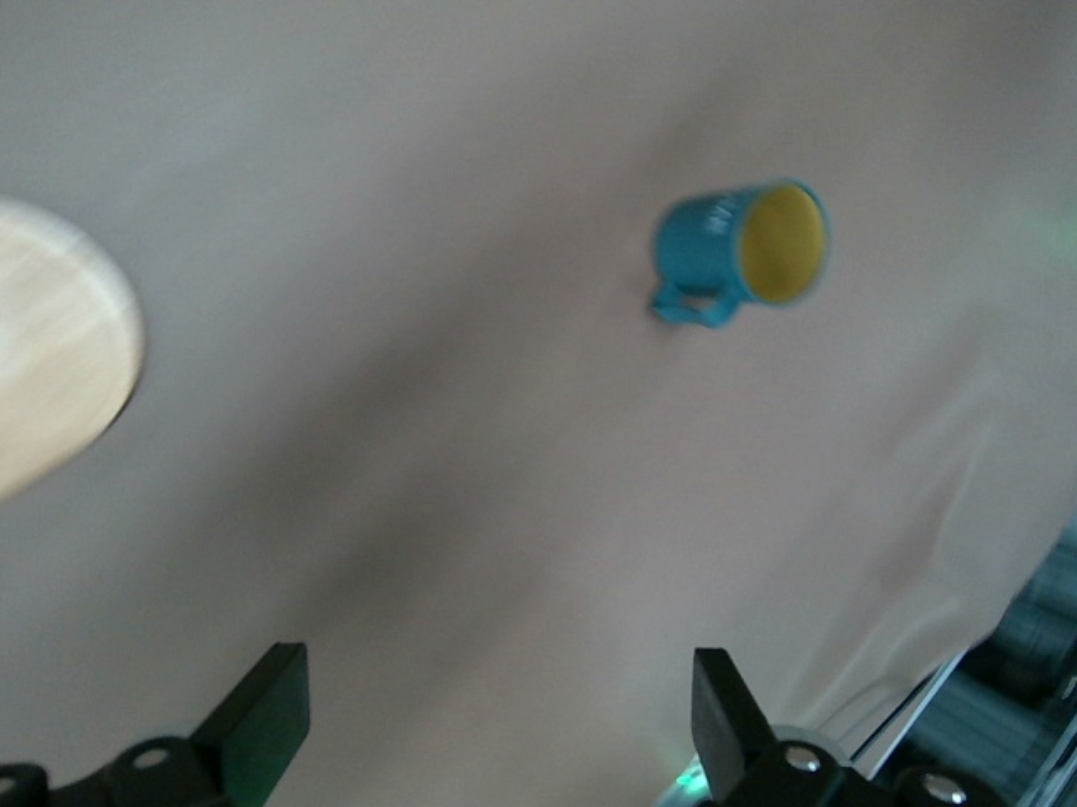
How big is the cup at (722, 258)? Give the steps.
Real size ≈ 11.6 cm
Edges: (658, 272), (828, 237)
Size in the image = √((828 - 658)² + (272 - 237)²) = 174 px
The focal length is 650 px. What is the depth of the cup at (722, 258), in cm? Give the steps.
Depth = focal length × real size / size in the image = 650 × 11.6 / 174 = 43.3 cm
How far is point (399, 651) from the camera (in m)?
0.458
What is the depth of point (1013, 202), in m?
0.650
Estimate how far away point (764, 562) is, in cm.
59.7
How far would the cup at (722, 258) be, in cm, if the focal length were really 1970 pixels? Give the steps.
Depth = focal length × real size / size in the image = 1970 × 11.6 / 174 = 131.3 cm
